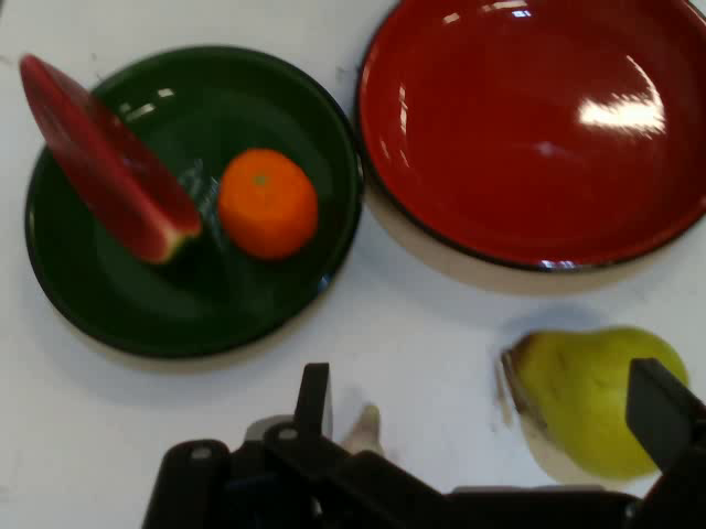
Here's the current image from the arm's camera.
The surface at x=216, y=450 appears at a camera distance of 4.7 inches.
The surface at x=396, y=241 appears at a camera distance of 17.2 inches.
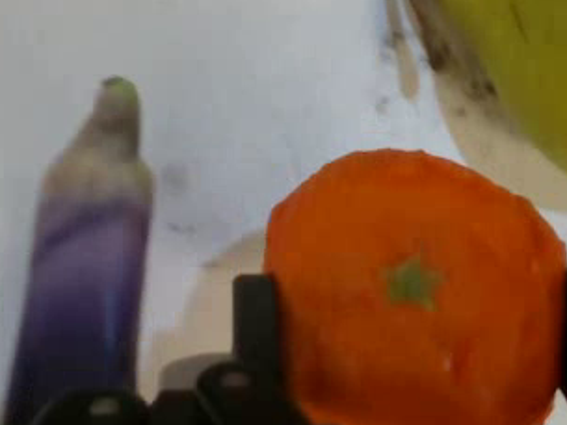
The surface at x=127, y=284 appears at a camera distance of 11.8 inches.
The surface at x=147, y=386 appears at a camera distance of 12.0 inches.
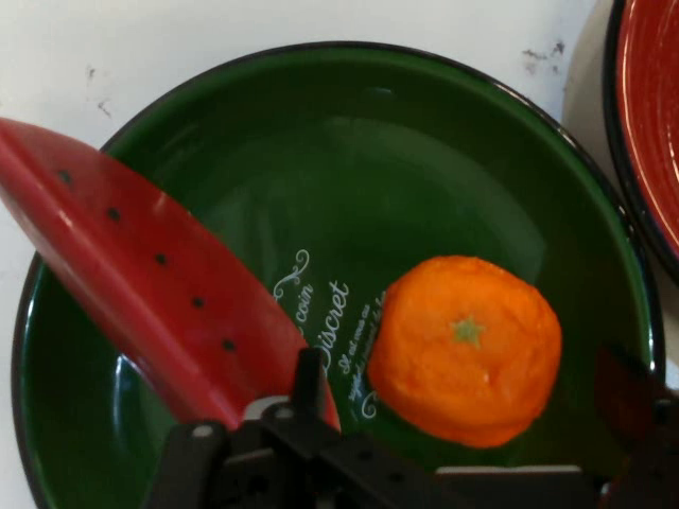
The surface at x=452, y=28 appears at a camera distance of 10.7 inches.
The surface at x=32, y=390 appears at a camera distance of 9.1 inches.
